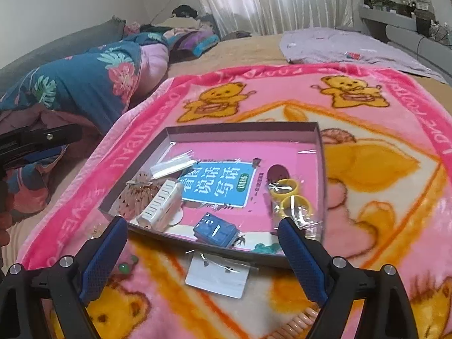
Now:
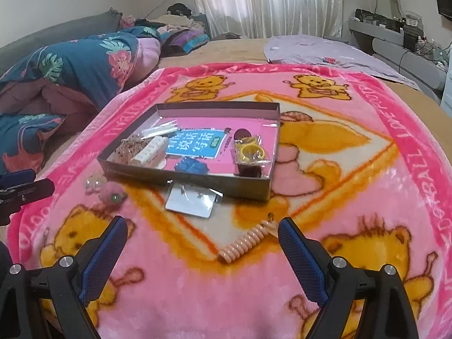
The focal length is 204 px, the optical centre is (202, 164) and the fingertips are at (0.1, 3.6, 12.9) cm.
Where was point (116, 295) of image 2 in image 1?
out of view
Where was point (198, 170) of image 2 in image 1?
[225, 236]
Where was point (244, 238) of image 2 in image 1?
[284, 330]
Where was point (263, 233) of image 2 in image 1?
[308, 324]
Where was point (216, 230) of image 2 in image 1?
[249, 316]
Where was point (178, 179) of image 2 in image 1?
[200, 250]
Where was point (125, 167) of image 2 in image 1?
[132, 225]
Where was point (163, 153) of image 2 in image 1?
[177, 202]
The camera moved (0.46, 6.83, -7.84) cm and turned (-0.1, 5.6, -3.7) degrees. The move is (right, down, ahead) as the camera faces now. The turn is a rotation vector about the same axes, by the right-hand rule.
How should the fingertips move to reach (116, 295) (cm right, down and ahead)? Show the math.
Match in image 1: out of view, so can't triangulate
Estimated depth ≈ 17.9 cm
Right of the camera ≈ -9.6 cm
Down from the camera ≈ 14.6 cm
From the fingertips = (right, down, depth) − fingertips = (-9.6, 14.6, 17.9) − (0.1, 3.6, 12.9) = (-9.7, 11.0, 5.0) cm
Between the fingers? no
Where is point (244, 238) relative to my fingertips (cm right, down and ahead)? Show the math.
Match in image 1: (284, 330)
Lens distortion: too large to triangulate
Estimated depth ≈ 20.5 cm
Right of the camera ≈ 4.5 cm
Down from the camera ≈ 7.8 cm
From the fingertips = (right, down, depth) − fingertips = (4.5, 7.8, 20.5) − (0.1, 3.6, 12.9) = (4.4, 4.2, 7.6) cm
Between the fingers? no
